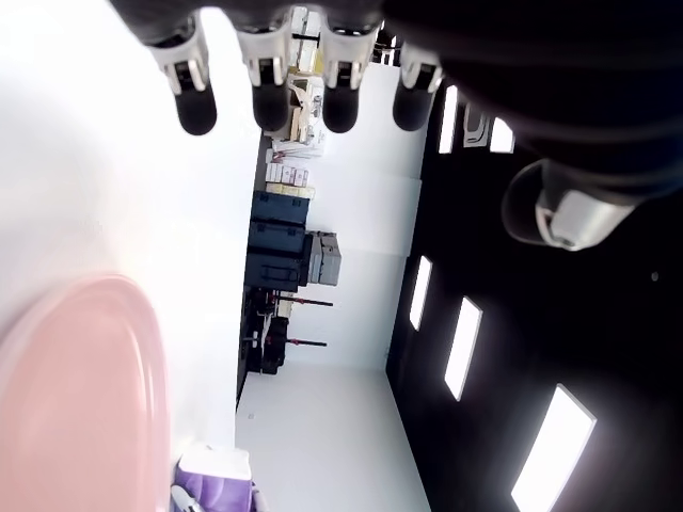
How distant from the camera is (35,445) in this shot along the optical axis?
11.4 cm

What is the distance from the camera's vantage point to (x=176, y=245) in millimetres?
296

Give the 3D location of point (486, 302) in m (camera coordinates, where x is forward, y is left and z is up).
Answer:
(2.974, -1.018, -0.307)

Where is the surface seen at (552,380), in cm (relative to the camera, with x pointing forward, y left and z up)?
(215.7, -116.8, -67.0)

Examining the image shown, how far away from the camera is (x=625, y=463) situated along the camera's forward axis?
4.798 ft

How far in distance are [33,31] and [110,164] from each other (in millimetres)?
86

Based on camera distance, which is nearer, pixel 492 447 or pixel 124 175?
pixel 124 175

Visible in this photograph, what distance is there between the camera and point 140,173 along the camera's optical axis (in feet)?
0.68

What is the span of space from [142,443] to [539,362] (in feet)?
8.15

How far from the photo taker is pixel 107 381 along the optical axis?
0.18 meters

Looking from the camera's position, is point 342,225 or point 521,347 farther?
point 342,225

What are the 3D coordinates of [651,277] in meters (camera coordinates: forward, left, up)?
(1.625, -1.433, -0.091)

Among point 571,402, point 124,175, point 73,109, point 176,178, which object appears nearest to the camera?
point 73,109

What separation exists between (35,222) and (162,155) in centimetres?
13.1

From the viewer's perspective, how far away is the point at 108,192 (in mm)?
174

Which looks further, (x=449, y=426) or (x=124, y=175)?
(x=449, y=426)

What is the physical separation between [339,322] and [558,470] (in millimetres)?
2674

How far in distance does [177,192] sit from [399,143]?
3746 millimetres

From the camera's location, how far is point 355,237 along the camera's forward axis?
4009mm

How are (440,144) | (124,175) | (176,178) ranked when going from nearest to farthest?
(124,175) < (176,178) < (440,144)

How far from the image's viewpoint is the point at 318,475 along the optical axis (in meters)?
2.96

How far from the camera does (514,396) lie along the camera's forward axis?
95.99 inches

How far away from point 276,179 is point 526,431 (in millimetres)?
2801
